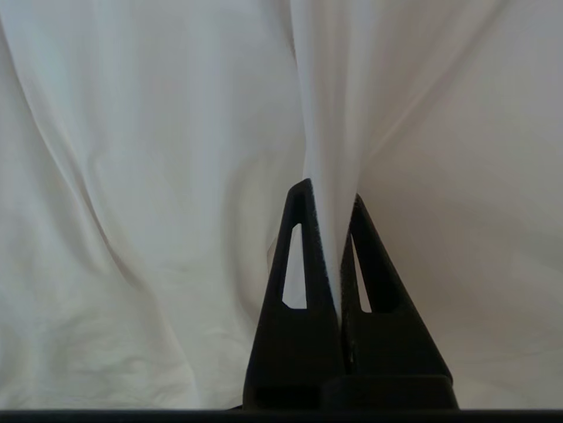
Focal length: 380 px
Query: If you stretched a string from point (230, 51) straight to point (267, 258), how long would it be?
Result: approx. 11.5 centimetres
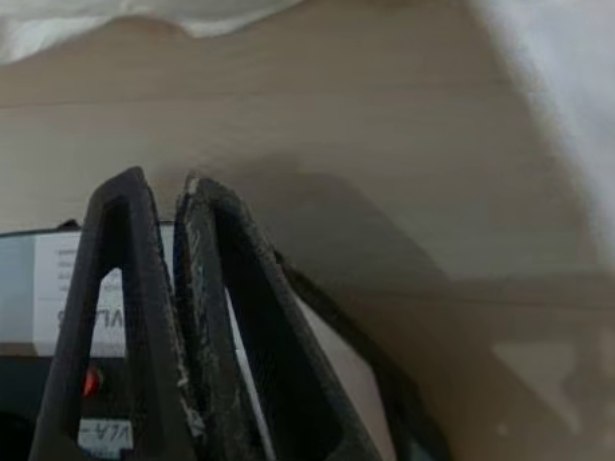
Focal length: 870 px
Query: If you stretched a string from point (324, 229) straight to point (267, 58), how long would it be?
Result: approx. 17.7 centimetres
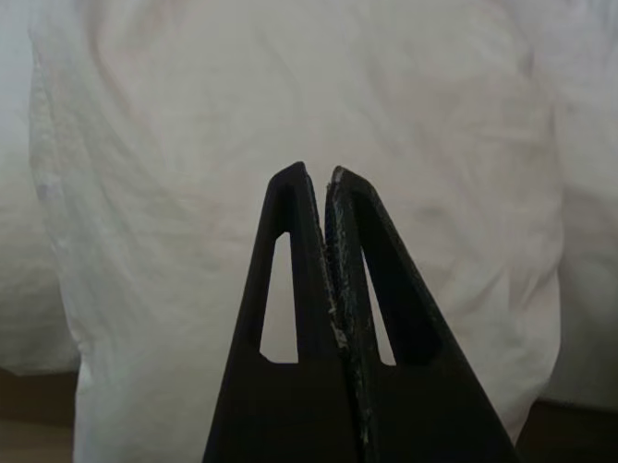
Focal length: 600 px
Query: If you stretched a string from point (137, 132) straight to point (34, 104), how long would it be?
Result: approx. 8.2 centimetres
